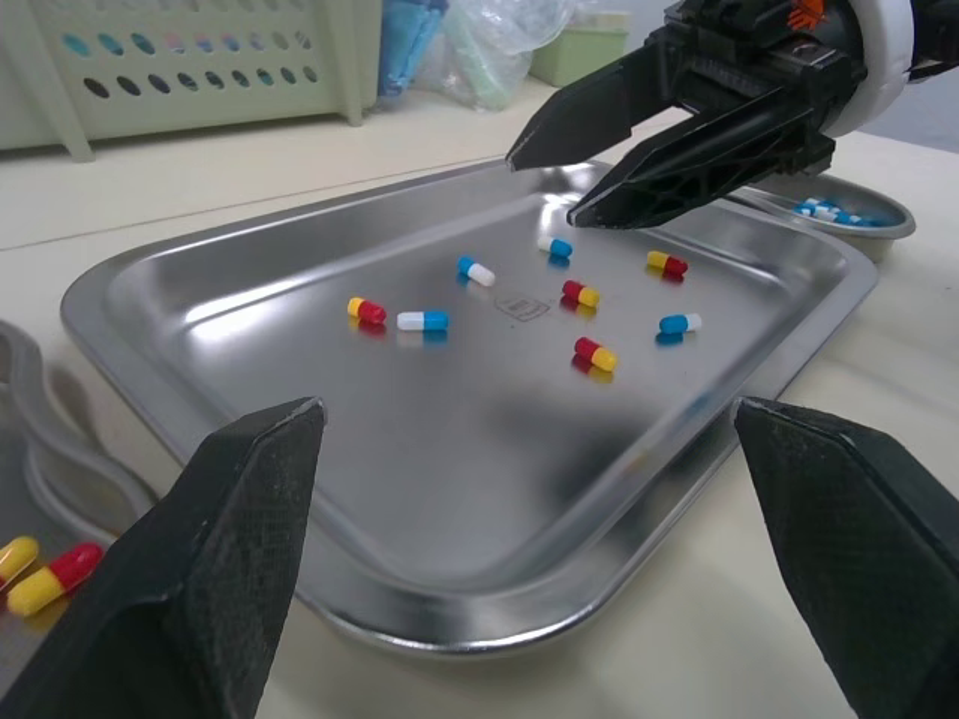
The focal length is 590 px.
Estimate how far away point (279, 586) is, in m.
0.078
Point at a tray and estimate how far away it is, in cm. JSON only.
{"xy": [498, 483], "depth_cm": 17.6}
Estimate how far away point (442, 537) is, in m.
0.159
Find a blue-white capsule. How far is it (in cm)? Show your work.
Location: (435, 321)
Opposite edges: (397, 321), (447, 321)
Size in pixels = 447 - 397 = 50 px
True size ≈ 2.0 cm
Distance = focal length · true size / size in pixels = 590 · 2.0 / 50 = 23.6 cm
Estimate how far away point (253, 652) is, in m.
0.068
